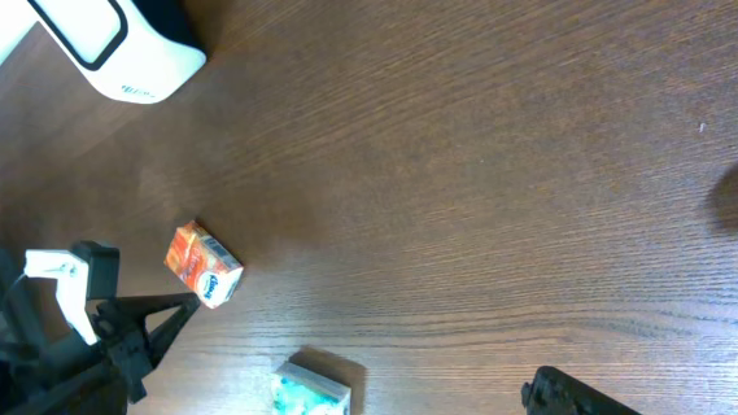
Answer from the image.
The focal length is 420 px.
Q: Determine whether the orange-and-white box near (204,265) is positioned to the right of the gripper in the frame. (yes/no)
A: No.
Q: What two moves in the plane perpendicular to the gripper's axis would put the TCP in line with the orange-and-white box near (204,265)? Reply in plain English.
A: The gripper should go 11.9 centimeters to the left and 12.5 centimeters down.
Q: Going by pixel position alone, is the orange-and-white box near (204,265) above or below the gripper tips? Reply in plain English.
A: In the photo, the orange-and-white box near (204,265) is above the gripper tips.
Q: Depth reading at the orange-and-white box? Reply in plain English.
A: 40.3 centimeters or so.
